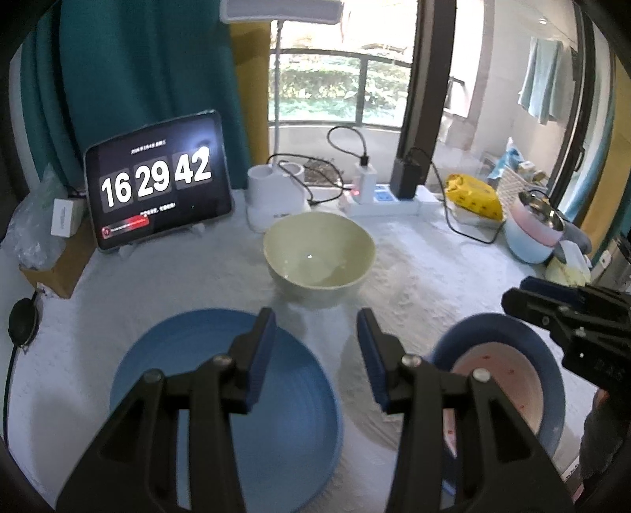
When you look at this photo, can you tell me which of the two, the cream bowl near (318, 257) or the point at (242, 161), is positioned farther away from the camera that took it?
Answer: the point at (242, 161)
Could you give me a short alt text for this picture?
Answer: Black gripper jaws reach over a white-covered table with bowls, plates and a digital display near a window.
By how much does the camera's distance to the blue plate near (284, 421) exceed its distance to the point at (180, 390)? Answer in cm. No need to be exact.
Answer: 10 cm
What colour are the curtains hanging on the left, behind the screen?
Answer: Dark teal with some yellow
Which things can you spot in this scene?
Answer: There are plates, bowls, a tablet showing a row of digits, a cardboard box, cables, a power strip, curtains and black gripper jaws on a white-covered table by a window.
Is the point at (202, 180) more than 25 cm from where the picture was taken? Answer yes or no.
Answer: yes
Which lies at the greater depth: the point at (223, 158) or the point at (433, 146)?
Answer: the point at (433, 146)
